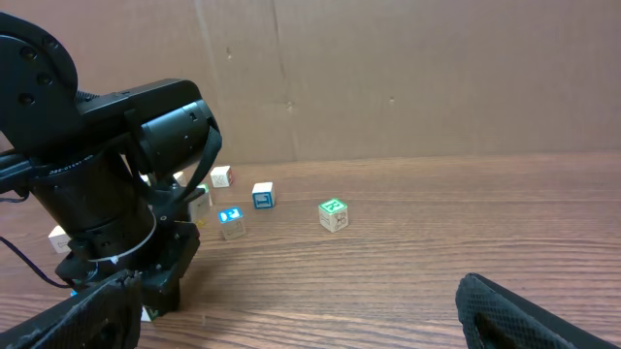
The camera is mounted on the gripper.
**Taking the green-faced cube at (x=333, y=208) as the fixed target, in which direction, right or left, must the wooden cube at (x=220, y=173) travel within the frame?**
Right.

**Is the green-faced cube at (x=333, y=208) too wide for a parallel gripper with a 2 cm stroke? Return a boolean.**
True

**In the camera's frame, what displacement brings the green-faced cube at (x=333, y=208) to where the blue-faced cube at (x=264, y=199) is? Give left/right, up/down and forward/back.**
Left 10.1 cm, then up 0.7 cm, then forward 7.4 cm.

